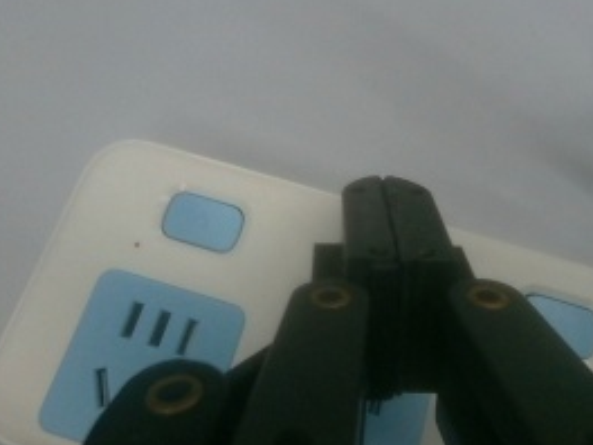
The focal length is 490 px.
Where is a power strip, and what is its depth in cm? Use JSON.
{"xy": [176, 261], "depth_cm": 10.9}
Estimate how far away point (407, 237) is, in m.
0.084
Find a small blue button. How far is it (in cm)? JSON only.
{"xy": [201, 219], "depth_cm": 11.3}
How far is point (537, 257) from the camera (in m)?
0.114
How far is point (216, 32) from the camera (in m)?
0.163
